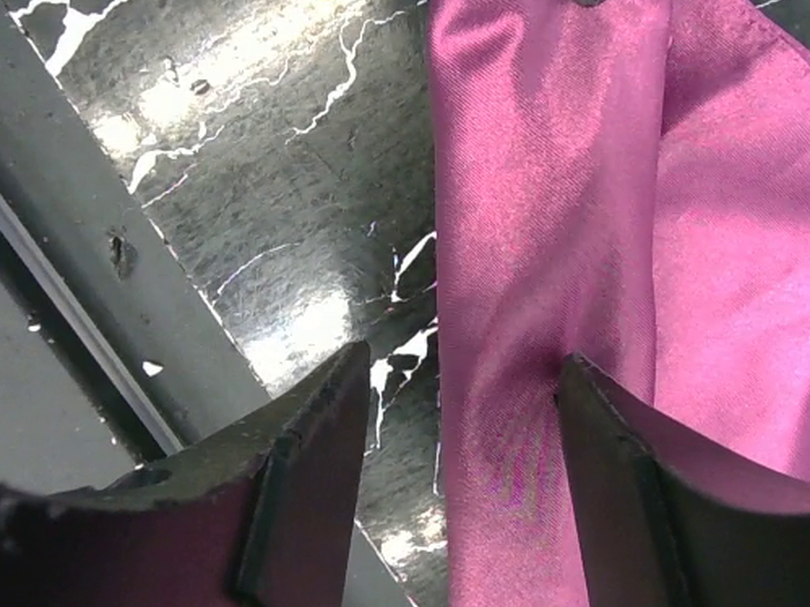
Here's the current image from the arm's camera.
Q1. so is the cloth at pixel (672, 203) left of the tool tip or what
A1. no

